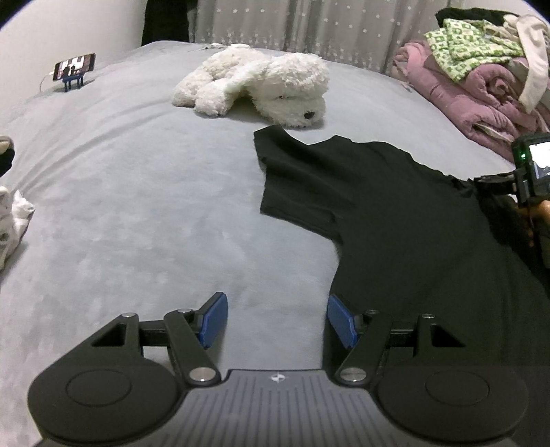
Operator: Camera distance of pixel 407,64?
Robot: That's 54.5 in.
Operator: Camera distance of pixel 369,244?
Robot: That's 8.3 in.
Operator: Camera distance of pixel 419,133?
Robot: That's 18.8 in.
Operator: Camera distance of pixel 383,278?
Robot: That's 7.3 in.
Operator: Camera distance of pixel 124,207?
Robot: That's 8.2 in.
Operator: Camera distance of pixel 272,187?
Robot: That's 9.6 in.
